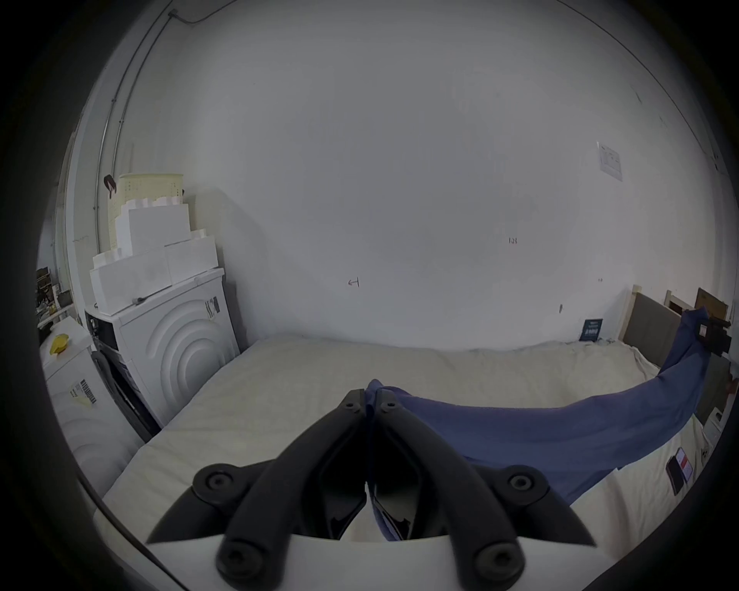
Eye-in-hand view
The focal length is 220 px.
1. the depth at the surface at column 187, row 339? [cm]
63.1 cm
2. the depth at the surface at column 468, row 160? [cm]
66.1 cm
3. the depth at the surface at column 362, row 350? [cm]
88.6 cm
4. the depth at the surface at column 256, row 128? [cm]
70.3 cm
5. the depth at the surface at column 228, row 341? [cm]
88.1 cm
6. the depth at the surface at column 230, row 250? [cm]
92.2 cm
